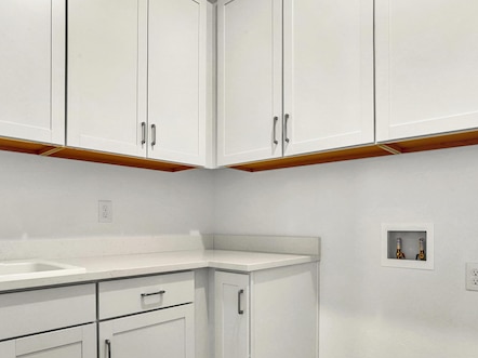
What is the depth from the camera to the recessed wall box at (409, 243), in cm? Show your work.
Edge pixels: (381, 243), (433, 243)
Physical size across the view ≈ 25.6 cm
Size in pixels = 433 - 381 = 52 px
Focal length ≈ 360 px
Distance = focal length × physical size / size in pixels = 360 × 25.6 / 52 = 177.2 cm
